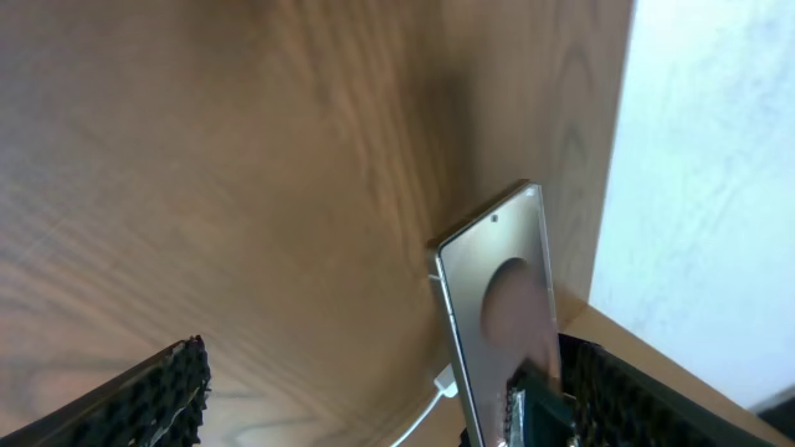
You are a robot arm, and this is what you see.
1. If we only count the gripper's forward direction, how far is the phone from the fingertips?
8.4 cm
2. What is the lateral distance, with direction, from the gripper tips to the phone?
Right by 4.1 cm
